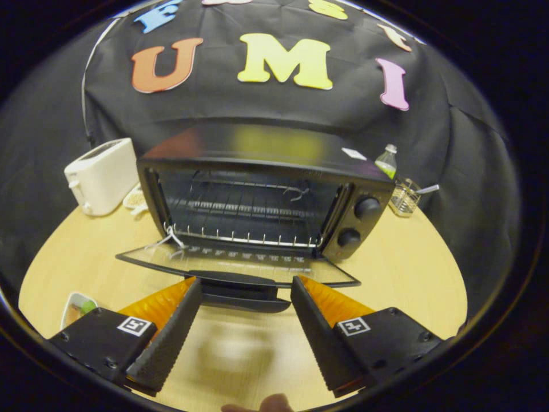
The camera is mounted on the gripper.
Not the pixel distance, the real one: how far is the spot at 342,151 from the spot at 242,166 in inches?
6.6 in.

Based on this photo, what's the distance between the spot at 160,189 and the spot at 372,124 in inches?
30.9 in.

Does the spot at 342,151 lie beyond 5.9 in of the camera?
Yep.

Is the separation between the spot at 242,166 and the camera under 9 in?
Yep.

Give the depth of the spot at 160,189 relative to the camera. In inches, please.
8.6 in.

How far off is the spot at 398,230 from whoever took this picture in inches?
15.8 in.

